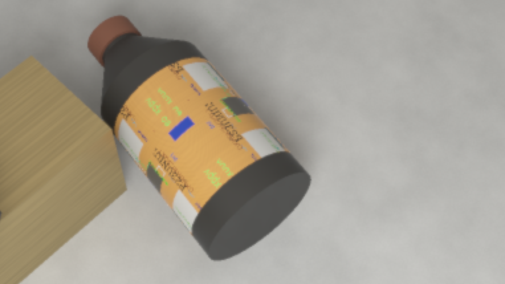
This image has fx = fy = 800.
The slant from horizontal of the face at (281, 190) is 90°.
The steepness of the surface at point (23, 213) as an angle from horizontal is 90°.
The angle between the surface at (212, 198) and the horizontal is 38°.
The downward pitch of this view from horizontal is 61°.
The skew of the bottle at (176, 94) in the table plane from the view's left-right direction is 52°.
